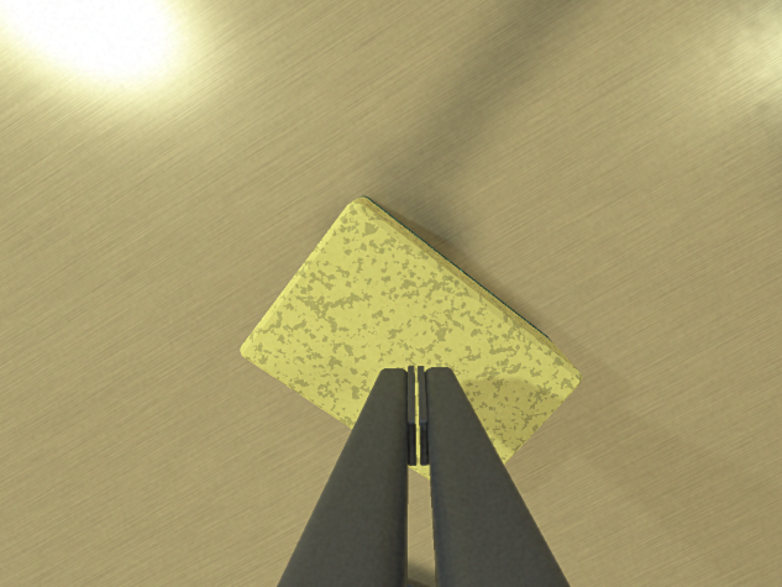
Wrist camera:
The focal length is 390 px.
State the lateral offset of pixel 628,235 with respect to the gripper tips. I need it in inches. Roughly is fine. The off-center distance of pixel 628,235 from the gripper centerline is 3 in to the right.
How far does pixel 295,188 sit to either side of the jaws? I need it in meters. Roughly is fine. With respect to the gripper tips, the lateral displacement of pixel 295,188 is 0.05 m to the left.
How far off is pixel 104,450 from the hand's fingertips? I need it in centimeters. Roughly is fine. The separation between the fingertips and pixel 104,450 measures 16 cm.
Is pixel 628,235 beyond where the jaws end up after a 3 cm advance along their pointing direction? yes
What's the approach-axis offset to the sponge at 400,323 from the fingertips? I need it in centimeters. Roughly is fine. The forward distance from the fingertips along the gripper's axis to the sponge at 400,323 is 2 cm.
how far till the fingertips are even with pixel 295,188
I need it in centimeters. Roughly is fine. The axial distance from the jaws to pixel 295,188 is 6 cm.
